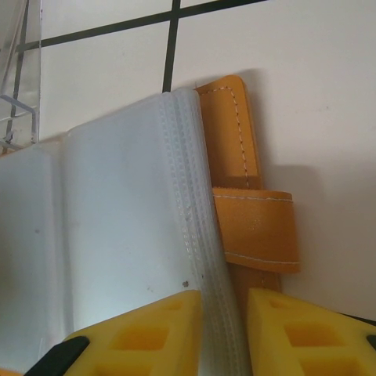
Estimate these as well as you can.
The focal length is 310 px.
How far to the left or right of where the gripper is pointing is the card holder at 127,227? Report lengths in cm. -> Should be 3.3 cm to the left.
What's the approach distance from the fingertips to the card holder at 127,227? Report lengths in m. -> 0.018 m forward.
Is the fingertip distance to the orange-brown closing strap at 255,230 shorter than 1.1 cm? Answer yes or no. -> no
